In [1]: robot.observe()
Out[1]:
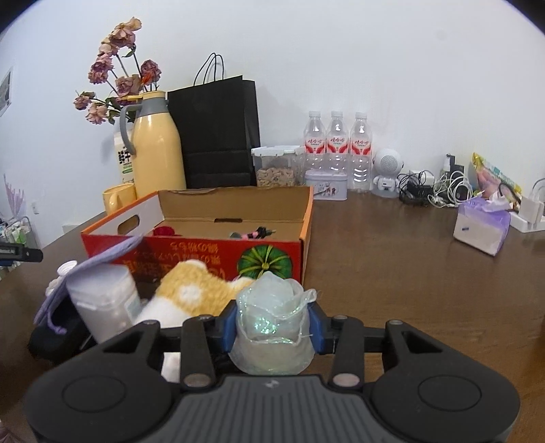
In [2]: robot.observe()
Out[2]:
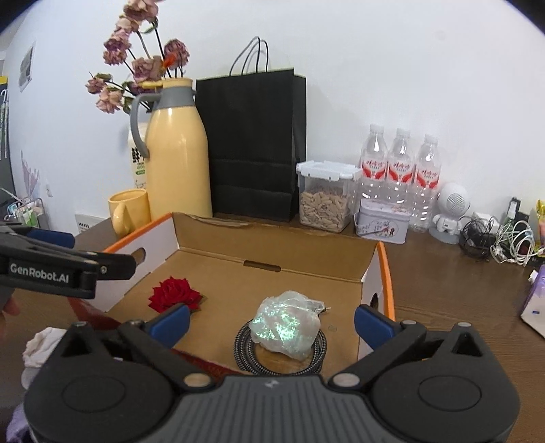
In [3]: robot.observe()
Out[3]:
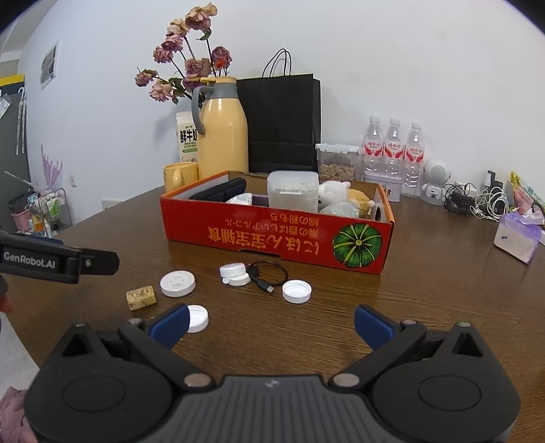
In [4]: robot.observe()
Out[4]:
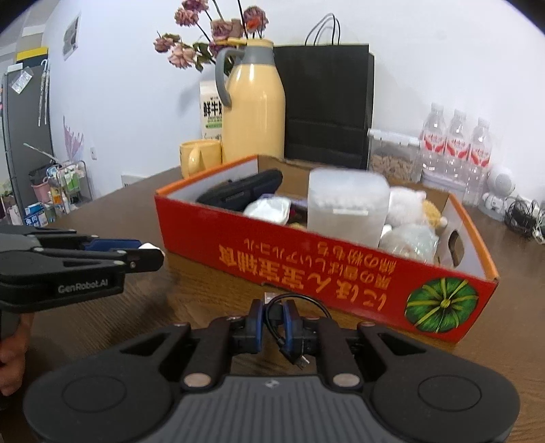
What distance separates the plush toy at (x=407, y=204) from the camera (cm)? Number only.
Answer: 23.1
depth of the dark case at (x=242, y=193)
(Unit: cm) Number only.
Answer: 28.3
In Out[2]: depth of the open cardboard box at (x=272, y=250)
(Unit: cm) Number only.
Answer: 36.5
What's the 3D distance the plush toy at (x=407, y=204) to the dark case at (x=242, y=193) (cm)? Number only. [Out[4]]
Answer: 18.1
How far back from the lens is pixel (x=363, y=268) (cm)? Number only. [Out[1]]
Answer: 32.1
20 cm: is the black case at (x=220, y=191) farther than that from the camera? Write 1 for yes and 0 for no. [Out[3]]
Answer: 1
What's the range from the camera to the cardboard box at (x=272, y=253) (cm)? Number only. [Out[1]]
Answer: 25.0
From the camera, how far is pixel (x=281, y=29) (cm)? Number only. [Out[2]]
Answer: 45.0
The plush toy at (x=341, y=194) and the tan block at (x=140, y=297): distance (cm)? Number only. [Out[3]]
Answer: 30.3
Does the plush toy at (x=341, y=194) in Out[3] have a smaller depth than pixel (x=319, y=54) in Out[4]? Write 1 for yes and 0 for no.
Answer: 1
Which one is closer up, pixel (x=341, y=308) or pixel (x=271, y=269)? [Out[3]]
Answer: pixel (x=341, y=308)
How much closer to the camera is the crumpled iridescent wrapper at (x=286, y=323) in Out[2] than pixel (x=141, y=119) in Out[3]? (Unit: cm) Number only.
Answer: 72.1
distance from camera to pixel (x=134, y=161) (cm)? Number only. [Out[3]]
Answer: 102.8
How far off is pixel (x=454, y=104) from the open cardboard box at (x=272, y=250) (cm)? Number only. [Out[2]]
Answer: 53.0
